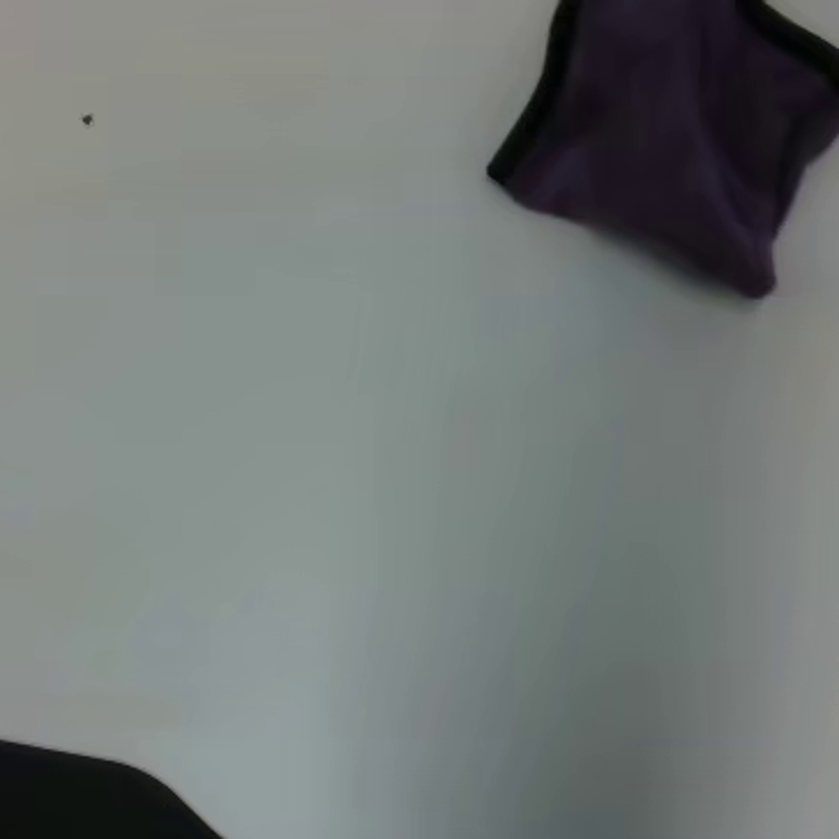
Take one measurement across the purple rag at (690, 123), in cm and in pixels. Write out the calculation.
Physical size ≈ 10.6 cm
Edge pixels: (544, 60), (802, 172)
Apparent size = √((802 − 544)² + (172 − 60)²) = 281 px
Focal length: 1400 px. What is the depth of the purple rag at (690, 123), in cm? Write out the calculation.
Depth = focal length × physical size ÷ apparent size = 1400 × 10.6 ÷ 281 = 52.8 cm
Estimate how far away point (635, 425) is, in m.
0.541
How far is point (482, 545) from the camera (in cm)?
53.9
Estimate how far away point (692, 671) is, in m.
0.534
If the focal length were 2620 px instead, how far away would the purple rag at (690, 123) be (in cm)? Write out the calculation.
Depth = focal length × physical size ÷ apparent size = 2620 × 10.6 ÷ 281 = 98.8 cm
